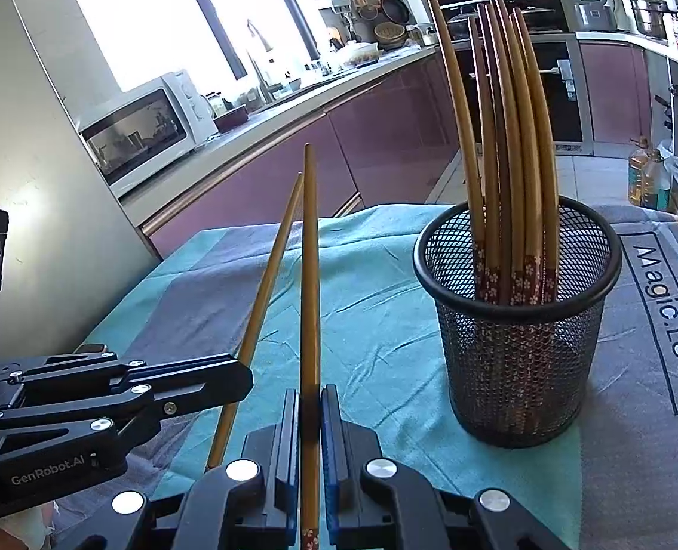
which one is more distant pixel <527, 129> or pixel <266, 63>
Pixel <266, 63>.

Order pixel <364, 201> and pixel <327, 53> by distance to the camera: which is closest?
Pixel <364, 201>.

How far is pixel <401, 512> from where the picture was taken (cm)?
About 5.9 cm.

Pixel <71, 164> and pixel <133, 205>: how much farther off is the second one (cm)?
About 18.6 cm.

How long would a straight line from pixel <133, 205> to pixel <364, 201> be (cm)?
About 84.4 cm.

